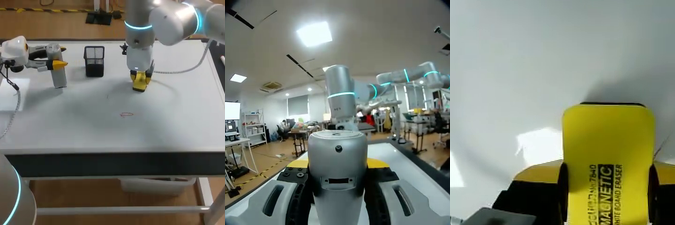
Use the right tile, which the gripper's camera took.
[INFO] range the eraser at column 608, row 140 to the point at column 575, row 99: 5 cm
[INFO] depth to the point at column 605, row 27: 12 cm
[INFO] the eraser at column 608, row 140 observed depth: 10 cm
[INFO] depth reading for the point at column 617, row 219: 10 cm
